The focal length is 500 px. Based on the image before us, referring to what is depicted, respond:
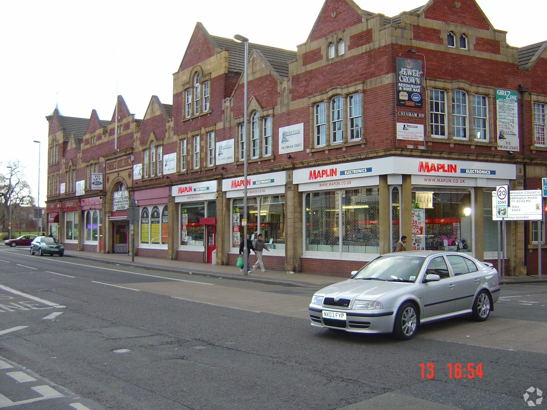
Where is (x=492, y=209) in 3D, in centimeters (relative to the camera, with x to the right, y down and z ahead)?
(893, 18, 2061)

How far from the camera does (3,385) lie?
6336 millimetres

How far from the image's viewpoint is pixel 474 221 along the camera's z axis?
20391 millimetres

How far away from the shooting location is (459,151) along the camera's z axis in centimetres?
1998

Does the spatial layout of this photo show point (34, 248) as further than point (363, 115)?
Yes

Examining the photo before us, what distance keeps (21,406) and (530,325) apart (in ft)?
29.6

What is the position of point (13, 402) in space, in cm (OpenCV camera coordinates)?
(-293, 223, 569)

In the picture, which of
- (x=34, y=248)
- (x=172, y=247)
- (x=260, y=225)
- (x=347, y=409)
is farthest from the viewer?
(x=34, y=248)

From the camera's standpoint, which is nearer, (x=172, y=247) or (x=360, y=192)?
(x=360, y=192)

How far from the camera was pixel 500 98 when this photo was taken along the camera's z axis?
21328mm

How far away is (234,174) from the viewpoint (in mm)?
27234

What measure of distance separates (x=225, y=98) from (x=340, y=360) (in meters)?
22.7

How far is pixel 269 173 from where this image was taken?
2456cm

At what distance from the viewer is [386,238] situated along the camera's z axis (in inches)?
742

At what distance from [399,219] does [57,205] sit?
4366 centimetres

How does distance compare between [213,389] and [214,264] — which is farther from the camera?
[214,264]

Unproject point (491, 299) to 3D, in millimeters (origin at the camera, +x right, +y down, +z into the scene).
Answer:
(4587, 1994, 10633)

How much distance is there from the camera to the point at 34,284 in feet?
58.4

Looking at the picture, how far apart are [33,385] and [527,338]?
25.8 feet

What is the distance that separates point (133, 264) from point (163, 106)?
39.2ft

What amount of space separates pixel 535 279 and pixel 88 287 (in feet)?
55.5

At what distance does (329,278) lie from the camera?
66.5ft

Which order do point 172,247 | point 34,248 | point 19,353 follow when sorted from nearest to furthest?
point 19,353 < point 172,247 < point 34,248
